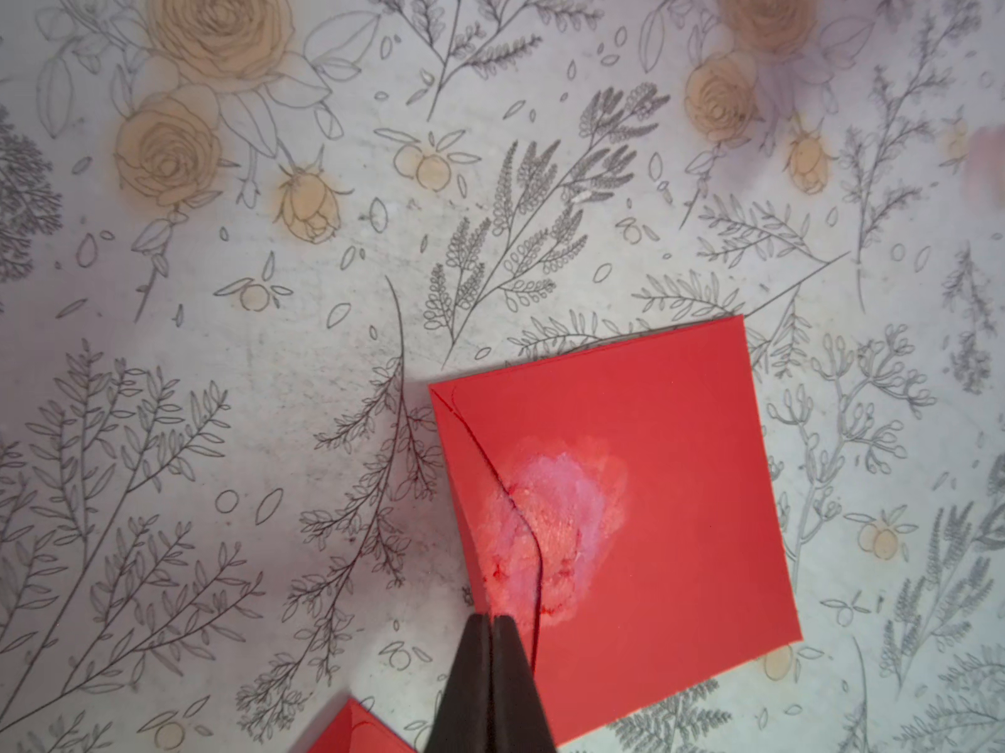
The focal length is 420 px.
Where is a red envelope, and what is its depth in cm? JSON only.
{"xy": [619, 437], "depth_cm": 13.3}
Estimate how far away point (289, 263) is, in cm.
12.0
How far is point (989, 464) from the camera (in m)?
0.159
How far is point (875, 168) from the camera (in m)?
0.152
